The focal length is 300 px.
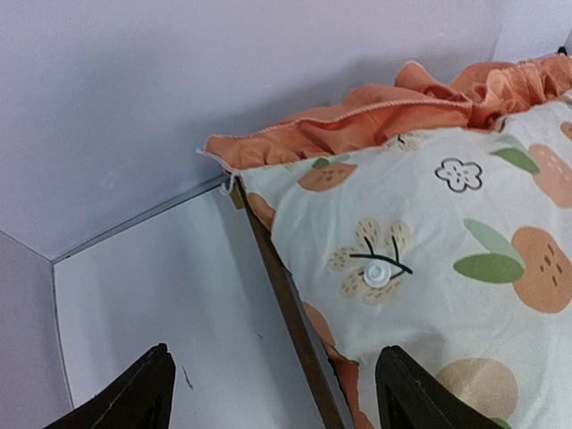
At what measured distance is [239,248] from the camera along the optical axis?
0.310m

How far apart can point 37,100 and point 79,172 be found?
9.5 centimetres

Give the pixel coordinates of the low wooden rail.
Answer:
[281,295]

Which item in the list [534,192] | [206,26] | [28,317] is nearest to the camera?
[534,192]

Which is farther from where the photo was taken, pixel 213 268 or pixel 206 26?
pixel 213 268

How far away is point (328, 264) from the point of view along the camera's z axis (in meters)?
0.139

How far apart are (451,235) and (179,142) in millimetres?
266

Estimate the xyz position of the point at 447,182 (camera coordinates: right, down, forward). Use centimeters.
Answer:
(8.0, -1.2, 12.8)

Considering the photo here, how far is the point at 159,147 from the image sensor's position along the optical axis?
0.291 meters

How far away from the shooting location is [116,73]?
0.687 feet

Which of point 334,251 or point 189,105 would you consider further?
point 189,105

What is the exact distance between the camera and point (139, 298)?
0.296 meters

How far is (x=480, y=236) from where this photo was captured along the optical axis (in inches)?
4.27

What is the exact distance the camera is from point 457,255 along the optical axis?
10.9 centimetres

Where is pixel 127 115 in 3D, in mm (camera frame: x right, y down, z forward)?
(-136, -85, 246)

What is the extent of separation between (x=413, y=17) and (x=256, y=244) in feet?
1.021

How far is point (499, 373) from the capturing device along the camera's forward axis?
0.252 ft

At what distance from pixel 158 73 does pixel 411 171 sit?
0.211 metres
